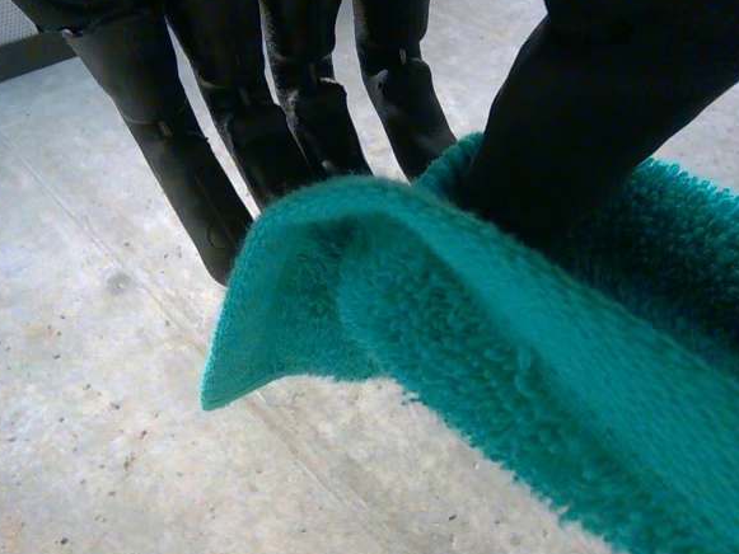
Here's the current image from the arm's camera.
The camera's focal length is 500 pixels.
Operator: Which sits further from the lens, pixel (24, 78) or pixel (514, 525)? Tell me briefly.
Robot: Checking pixel (514, 525) against pixel (24, 78), the farther from the camera turns out to be pixel (24, 78).
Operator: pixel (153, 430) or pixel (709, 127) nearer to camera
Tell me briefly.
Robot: Between pixel (153, 430) and pixel (709, 127), the lens is nearest to pixel (153, 430).
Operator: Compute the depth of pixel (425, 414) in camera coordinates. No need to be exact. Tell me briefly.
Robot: The camera is separated from pixel (425, 414) by 71 centimetres.
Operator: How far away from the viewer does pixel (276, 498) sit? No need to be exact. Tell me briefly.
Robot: The range from the camera to pixel (276, 498) is 63 centimetres.
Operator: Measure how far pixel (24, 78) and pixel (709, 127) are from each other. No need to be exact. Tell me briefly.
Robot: Going straight from pixel (24, 78) to pixel (709, 127) covers 163 centimetres.
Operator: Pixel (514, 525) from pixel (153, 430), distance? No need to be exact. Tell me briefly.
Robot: Straight-line distance, pixel (514, 525) to pixel (153, 430): 49 centimetres.
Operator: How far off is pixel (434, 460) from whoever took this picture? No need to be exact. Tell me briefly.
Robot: Pixel (434, 460) sits 67 centimetres from the camera.
